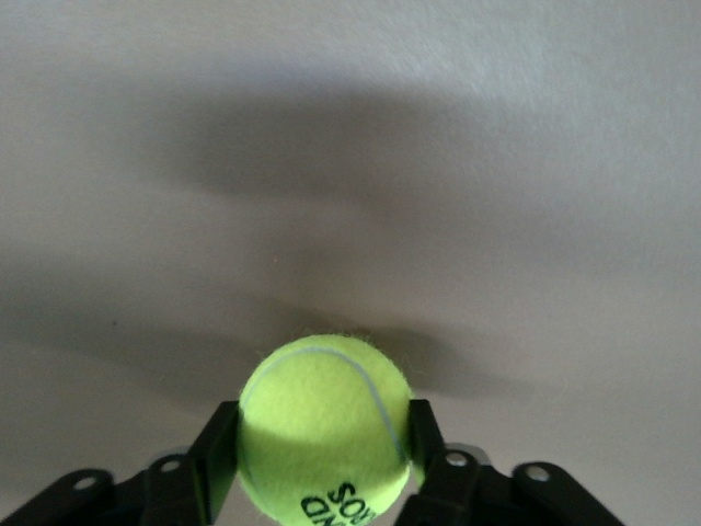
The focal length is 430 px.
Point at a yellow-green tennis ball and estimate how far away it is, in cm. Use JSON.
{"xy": [322, 444], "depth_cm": 12.5}
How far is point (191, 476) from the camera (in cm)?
10.8
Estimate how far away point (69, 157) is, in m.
0.157
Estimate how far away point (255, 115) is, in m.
0.146
